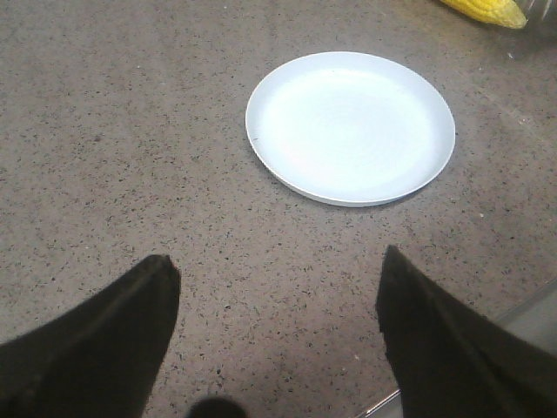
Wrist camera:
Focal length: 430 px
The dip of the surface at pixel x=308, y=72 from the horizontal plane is 35°.
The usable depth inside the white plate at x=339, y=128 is 16 millimetres.
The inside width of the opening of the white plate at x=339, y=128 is 174 millimetres.
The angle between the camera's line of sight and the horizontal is 57°.
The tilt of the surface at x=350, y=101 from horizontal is 0°.
